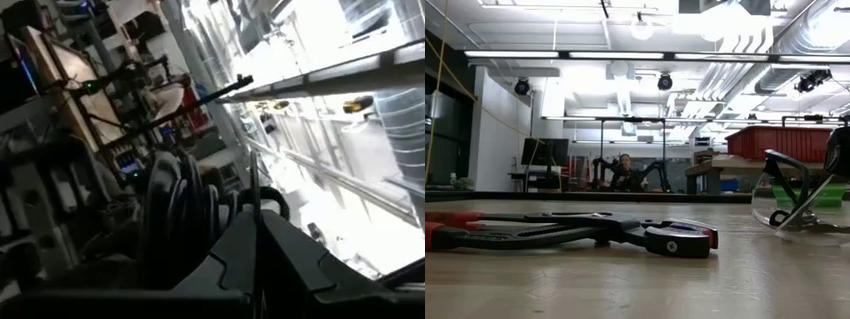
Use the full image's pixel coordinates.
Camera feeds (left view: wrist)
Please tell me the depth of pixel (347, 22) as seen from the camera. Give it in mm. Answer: 2406
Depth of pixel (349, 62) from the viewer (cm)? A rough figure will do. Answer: 212
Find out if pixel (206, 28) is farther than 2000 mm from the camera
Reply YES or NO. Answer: YES
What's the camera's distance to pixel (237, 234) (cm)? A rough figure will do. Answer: 8
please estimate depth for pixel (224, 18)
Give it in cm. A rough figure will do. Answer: 515
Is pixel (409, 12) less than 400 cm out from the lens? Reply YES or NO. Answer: YES
